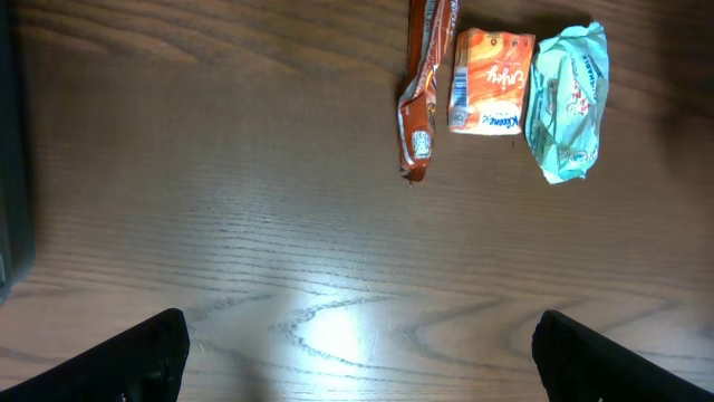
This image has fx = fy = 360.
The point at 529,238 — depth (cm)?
Maybe 33.1 cm.
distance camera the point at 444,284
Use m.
Around 0.330 m.
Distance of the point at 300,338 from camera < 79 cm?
yes
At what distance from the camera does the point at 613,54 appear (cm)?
30.2 cm, roughly.
